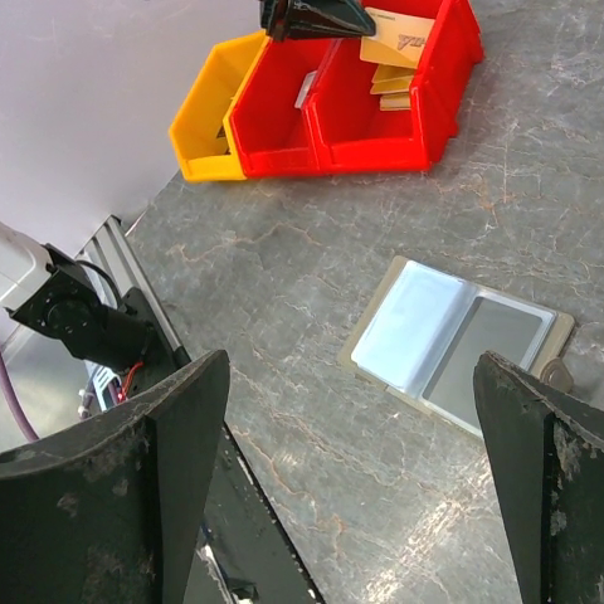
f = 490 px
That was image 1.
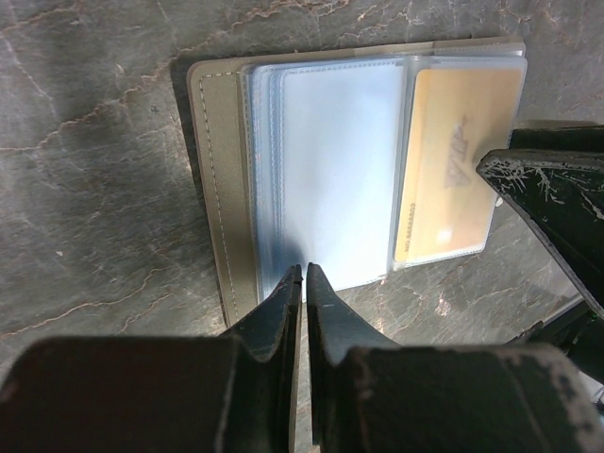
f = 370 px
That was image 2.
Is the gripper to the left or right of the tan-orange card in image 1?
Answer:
Left
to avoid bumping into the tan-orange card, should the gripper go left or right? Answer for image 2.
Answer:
Left
